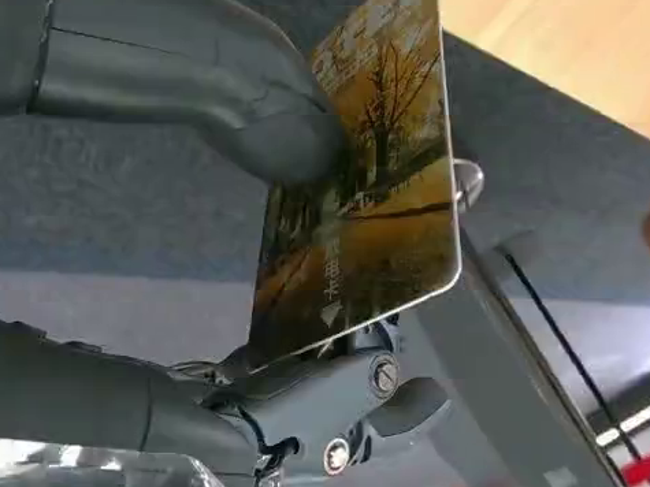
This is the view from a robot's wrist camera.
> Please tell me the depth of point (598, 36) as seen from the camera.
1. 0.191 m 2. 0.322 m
2.
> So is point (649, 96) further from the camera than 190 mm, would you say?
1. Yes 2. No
1.
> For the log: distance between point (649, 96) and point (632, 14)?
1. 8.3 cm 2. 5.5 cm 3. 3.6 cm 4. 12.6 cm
1.
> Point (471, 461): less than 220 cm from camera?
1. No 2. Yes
2.
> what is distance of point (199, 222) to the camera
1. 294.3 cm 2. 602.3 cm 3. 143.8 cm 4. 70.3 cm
3.
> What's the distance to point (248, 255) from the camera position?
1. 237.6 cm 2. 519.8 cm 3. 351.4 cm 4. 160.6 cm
4.
